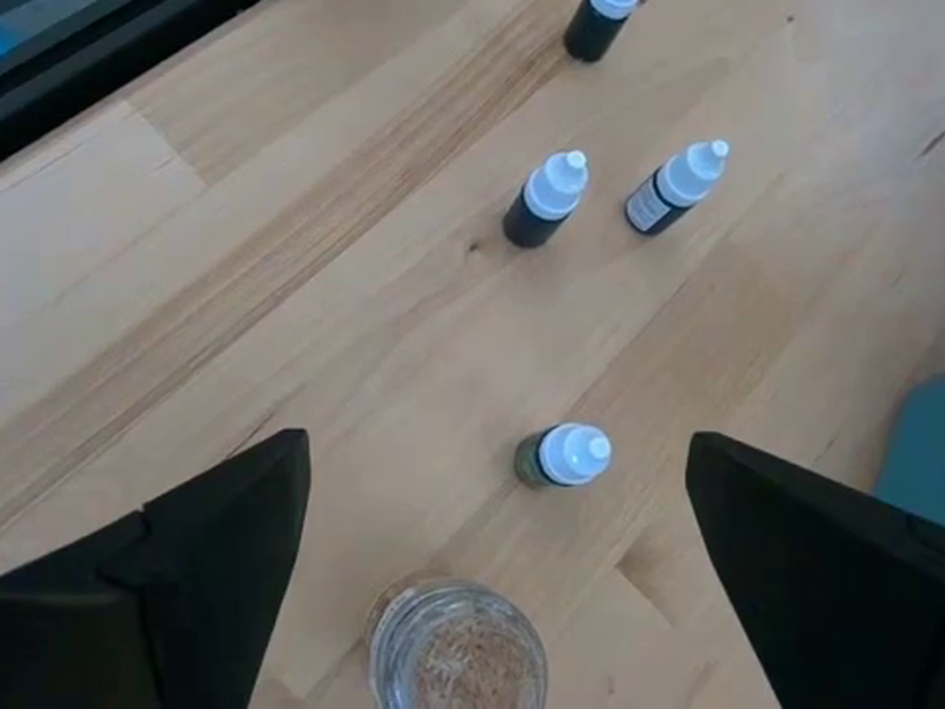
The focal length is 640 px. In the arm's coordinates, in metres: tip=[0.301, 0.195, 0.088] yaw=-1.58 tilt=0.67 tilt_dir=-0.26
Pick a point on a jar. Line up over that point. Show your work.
Jar: pixel (453, 644)
Spot straight below the gripper: (415, 496)
Gap right in the image ≈ 0.001 m
Gap up in the image ≈ -0.036 m
Image right, in the arm's axes = (cos(yaw), sin(yaw)) = (cos(-1.58), sin(-1.58)) = (-0.009, -1.000)
Image up, in the arm's axes = (-sin(yaw), cos(yaw)) = (1.000, -0.009)
Move = gap right * image right + gap up * image up = 0.001 * (-0.009, -1.000) + (-0.036) * (1.000, -0.009) = (-0.036, -0.001) m
Goal = tip + move = (0.301, 0.195) + (-0.036, -0.001) = (0.265, 0.194) m
Length of the move = sqrt((-0.036)^2 + (-0.001)^2) = 0.036 m
Lined up already (within 0.02 m)? 0.036 >= 0.02, so no
